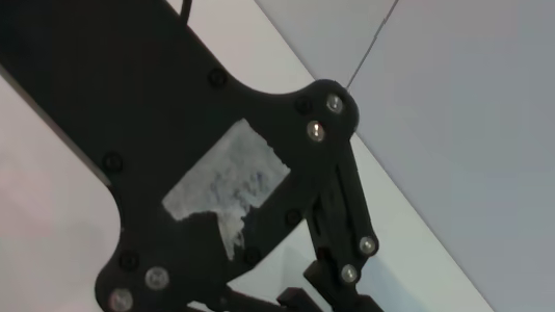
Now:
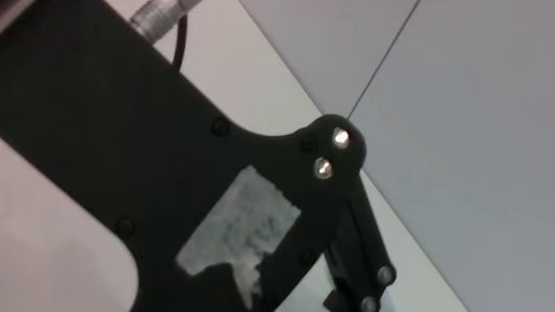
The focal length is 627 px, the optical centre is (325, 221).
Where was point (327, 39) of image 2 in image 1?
[325, 7]
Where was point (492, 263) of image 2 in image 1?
[494, 230]
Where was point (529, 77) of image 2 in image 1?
[531, 37]
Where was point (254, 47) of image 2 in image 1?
[249, 18]
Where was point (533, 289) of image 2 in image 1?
[537, 254]
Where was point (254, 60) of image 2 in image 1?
[250, 31]
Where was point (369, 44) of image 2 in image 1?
[367, 10]
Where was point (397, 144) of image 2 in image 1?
[397, 112]
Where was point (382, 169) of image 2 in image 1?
[382, 138]
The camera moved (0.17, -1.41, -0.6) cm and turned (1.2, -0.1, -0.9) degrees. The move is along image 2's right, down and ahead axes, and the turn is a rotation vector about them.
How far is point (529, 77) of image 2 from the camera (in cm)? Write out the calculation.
Same point in image 1: (531, 37)
Lens distortion: small
With the camera's turn undone = (531, 37) rotated by (-1.2, 0.1, 0.9) degrees = (534, 54)
Disparity in y = 54 − 77 = -23 px
Pixels from centre = 54 − 221 = -167 px
Depth = (focal length × move down − pixels from centre × move ahead) / disparity = (627 × (-1.41) − (-167) × (-0.6)) / (-23) = (-884.07 − 100.2) / (-23) = -984.27 / (-23) = 42.8 cm
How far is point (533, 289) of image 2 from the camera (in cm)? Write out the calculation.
Same point in image 1: (537, 254)
Lens distortion: small
With the camera's turn undone = (537, 254) rotated by (-1.2, 0.1, 0.9) degrees = (538, 271)
Disparity in y = 271 − 289 = -18 px
Pixels from centre = 271 − 221 = 50 px
Depth = (focal length × move down − pixels from centre × move ahead) / disparity = (627 × (-1.41) − 50 × (-0.6)) / (-18) = (-884.07 − (-30)) / (-18) = -854.07 / (-18) = 47.4 cm
